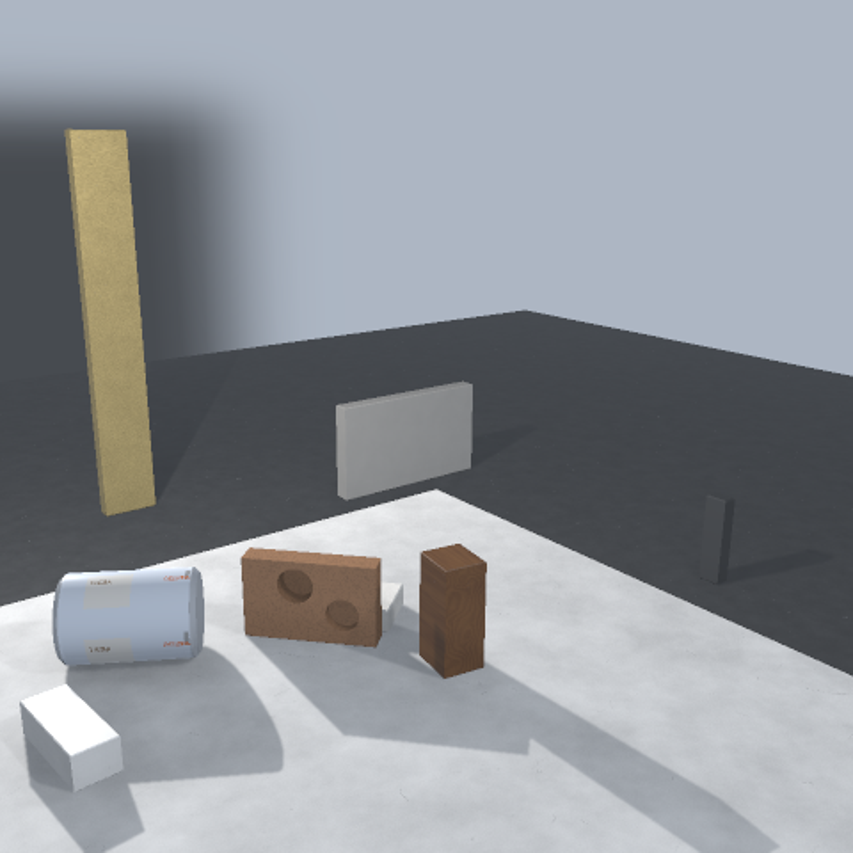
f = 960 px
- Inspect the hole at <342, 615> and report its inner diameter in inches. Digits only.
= 1.2
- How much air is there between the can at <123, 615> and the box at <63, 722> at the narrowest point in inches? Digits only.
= 1.9
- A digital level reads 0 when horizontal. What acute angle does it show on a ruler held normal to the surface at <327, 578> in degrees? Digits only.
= 0
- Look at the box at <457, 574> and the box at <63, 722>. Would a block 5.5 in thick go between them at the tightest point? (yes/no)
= yes
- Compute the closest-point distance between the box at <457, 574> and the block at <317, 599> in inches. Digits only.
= 1.5
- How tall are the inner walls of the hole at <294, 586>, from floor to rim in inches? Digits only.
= 0.7
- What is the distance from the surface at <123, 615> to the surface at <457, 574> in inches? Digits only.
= 10.4
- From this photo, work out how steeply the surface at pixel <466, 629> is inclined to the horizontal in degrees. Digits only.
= 90
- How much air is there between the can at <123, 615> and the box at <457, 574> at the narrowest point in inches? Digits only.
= 7.1
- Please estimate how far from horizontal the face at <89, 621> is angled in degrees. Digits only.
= 67
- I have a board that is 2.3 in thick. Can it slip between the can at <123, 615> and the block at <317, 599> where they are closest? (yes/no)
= no
